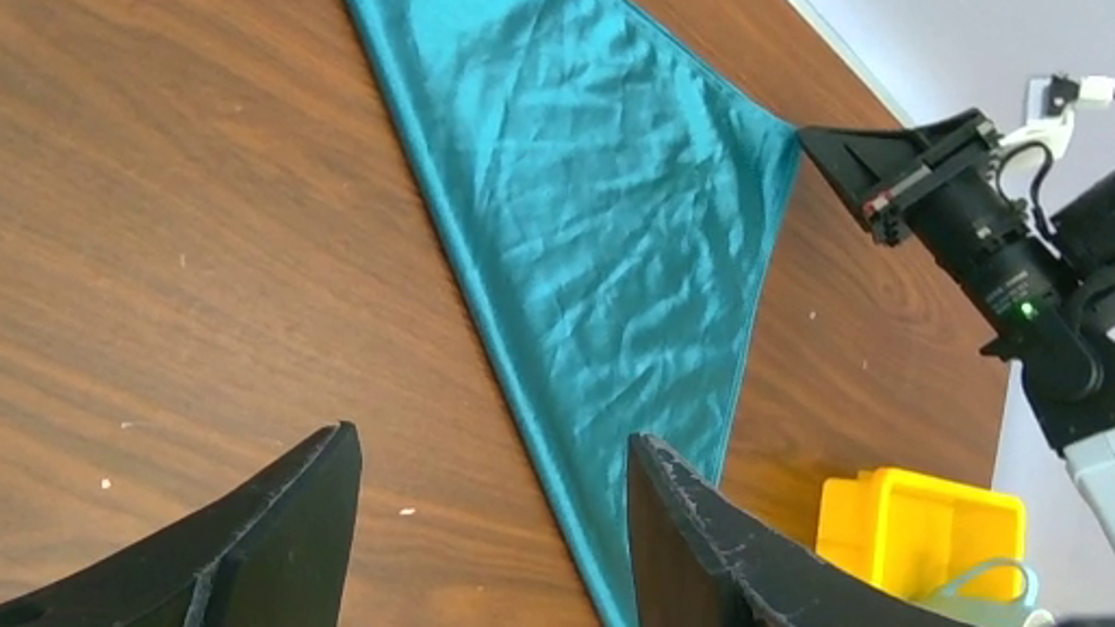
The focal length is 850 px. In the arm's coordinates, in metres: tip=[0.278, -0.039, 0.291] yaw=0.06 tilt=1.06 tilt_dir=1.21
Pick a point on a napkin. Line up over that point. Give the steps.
Napkin: pixel (567, 196)
Where the gripper would land: (131, 403)
Offset right in the image ≈ 0.246 m
Offset up in the image ≈ 0.124 m
Image right, in the arm's axes = (cos(yaw), sin(yaw)) = (cos(0.06), sin(0.06)) = (0.998, 0.060)
Image up, in the arm's axes = (-sin(yaw), cos(yaw)) = (-0.060, 0.998)
Move = offset right · image right + offset up · image up = 0.246 · (0.998, 0.060) + 0.124 · (-0.060, 0.998) = (0.238, 0.139) m
New position = tip + move = (0.278, -0.039) + (0.238, 0.139) = (0.516, 0.100) m
Length of the move = √(0.238² + 0.139²) = 0.276 m
Lined up already (within 0.02 m)? 0.276 ≥ 0.02, so no
